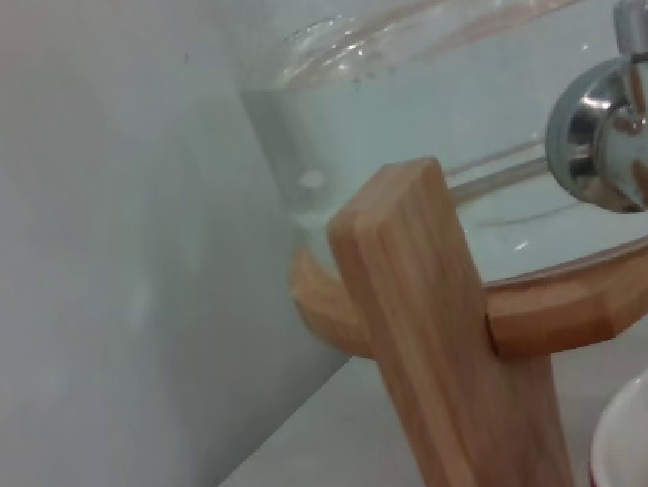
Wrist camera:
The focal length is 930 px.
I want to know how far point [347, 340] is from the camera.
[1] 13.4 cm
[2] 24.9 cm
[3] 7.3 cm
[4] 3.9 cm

[2]

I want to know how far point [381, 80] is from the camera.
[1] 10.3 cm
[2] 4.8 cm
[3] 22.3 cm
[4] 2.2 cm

[3]

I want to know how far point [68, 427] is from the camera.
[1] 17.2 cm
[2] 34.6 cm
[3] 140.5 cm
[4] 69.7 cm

[2]

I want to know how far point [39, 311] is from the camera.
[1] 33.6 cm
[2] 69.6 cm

[1]

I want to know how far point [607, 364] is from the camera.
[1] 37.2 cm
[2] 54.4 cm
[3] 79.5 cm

[1]

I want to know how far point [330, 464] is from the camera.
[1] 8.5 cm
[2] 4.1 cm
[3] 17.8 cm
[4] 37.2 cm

[4]

